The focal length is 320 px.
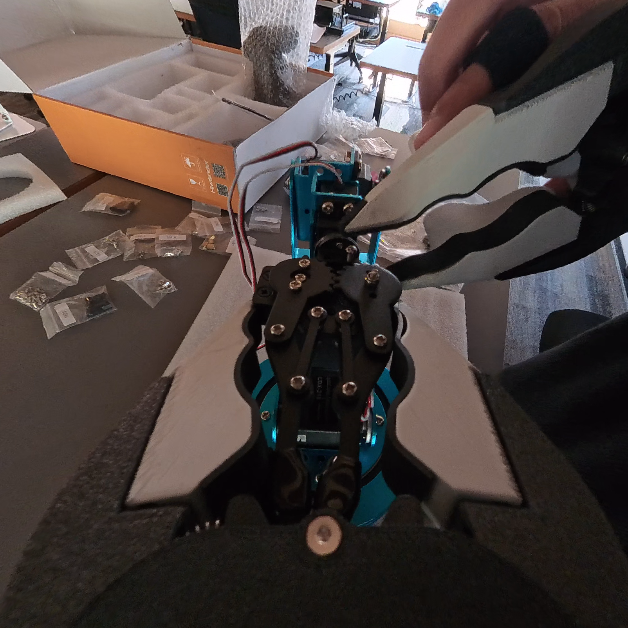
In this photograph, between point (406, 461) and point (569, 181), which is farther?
point (569, 181)

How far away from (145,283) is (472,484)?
370 mm

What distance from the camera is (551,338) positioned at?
45.35 inches

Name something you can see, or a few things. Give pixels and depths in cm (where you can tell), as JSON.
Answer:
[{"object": "open orange box", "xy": [143, 147], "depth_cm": 42.2}, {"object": "pale foam sheet", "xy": [213, 322]}, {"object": "dark grey counter", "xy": [26, 383], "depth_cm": 28.0}]

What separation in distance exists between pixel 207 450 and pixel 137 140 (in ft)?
1.54

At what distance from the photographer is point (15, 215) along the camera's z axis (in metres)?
0.41

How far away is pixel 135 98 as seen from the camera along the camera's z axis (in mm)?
483

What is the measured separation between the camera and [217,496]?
2.50 inches

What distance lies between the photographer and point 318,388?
122mm

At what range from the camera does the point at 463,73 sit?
131mm

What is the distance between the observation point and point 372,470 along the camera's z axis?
17.1 centimetres

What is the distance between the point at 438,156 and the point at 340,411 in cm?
9.7

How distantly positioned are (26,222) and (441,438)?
1.762 ft

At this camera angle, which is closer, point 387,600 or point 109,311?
point 387,600

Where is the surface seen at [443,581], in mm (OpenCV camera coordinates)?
(19, 40, 43)

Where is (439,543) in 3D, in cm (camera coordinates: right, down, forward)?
(2.0, 3.7, 4.7)

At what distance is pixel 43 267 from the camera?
365mm

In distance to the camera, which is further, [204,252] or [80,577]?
[204,252]
